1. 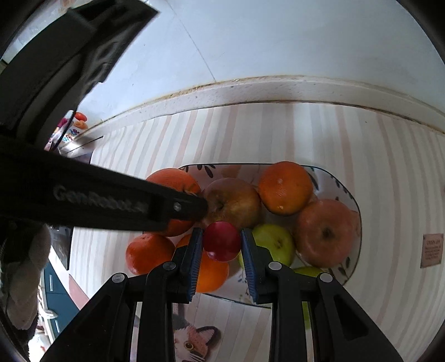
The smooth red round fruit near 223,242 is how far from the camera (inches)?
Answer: 4.3
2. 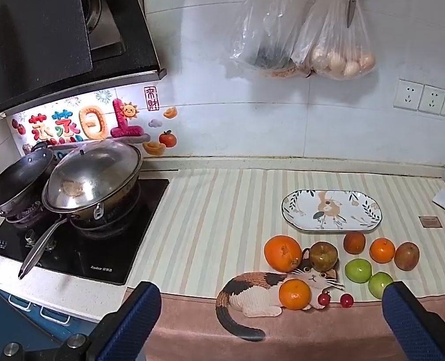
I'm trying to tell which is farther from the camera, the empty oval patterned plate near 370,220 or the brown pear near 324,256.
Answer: empty oval patterned plate
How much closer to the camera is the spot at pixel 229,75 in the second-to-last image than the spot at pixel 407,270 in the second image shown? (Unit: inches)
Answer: 10.4
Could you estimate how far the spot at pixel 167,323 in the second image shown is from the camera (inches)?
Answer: 19.3
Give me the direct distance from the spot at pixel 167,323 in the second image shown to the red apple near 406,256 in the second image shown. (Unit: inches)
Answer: 21.4
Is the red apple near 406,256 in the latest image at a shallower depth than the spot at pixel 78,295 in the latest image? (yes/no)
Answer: yes
